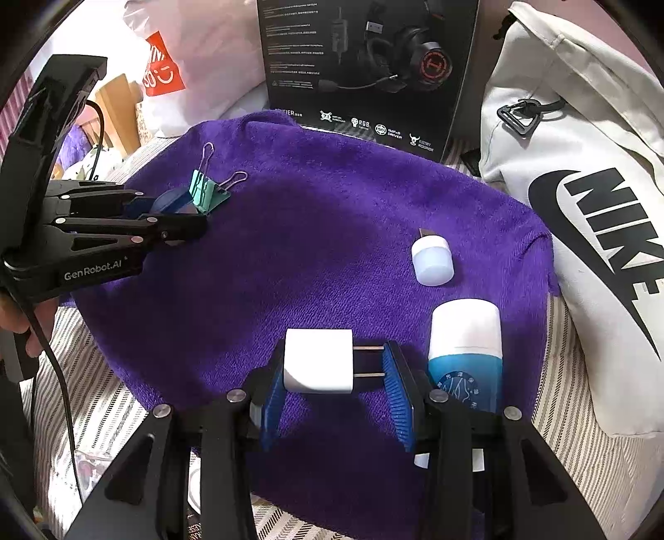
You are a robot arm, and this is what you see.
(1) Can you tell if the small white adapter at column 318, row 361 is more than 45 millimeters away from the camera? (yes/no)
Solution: yes
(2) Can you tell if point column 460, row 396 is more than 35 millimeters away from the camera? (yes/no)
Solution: yes
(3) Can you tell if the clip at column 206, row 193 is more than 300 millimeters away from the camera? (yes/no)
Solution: no
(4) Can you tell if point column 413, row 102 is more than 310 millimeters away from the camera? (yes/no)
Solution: no
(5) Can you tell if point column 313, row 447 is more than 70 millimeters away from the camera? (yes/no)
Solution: yes
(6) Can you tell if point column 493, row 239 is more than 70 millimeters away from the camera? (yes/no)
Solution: yes
